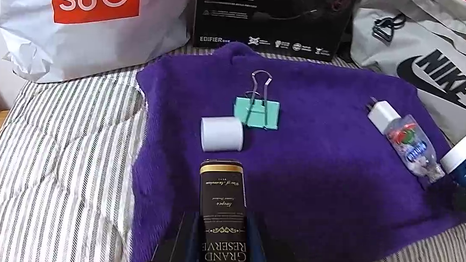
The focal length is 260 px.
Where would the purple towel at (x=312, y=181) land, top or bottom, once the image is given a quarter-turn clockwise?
Bottom
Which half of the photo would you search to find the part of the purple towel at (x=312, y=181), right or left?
Right
